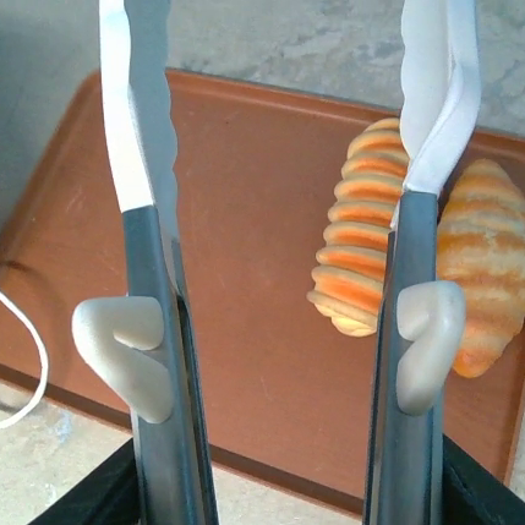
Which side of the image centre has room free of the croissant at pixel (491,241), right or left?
Left
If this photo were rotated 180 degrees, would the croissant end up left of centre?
Yes
